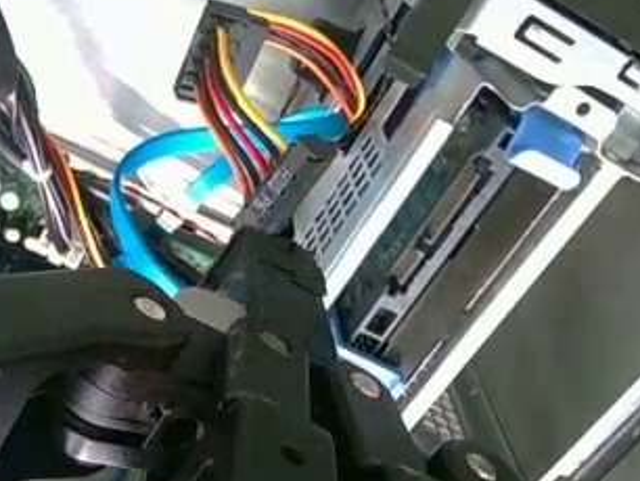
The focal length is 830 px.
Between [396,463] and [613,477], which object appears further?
[613,477]

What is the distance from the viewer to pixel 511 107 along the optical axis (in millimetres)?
206

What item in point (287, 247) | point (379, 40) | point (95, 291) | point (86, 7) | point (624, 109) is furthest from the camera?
point (86, 7)

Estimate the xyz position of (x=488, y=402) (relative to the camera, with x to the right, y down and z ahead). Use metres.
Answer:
(0.062, 0.061, 0.317)

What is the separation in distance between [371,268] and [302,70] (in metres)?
0.11

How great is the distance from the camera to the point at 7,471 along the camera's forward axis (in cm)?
9.7

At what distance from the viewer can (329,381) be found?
12.8 cm

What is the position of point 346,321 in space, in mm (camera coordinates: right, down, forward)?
(7, 22, 225)

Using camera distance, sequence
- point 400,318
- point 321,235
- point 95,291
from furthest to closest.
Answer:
point 321,235 → point 400,318 → point 95,291

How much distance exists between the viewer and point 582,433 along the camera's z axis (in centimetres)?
23.0

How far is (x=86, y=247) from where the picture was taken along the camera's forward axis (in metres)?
0.29

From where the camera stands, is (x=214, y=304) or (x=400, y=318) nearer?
(x=214, y=304)

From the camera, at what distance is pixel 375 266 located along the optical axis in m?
0.22

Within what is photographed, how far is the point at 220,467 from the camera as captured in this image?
86mm

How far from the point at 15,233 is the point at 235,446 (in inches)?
10.75

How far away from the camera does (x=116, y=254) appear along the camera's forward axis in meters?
0.30

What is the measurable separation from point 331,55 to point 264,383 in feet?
0.48

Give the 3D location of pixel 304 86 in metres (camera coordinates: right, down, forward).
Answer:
(-0.007, -0.056, 0.318)

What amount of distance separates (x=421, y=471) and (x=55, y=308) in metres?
0.05

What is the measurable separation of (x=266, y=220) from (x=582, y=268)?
6.41 inches

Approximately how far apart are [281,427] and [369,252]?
0.14 m

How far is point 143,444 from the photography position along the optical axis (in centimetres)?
10.6

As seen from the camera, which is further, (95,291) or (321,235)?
(321,235)
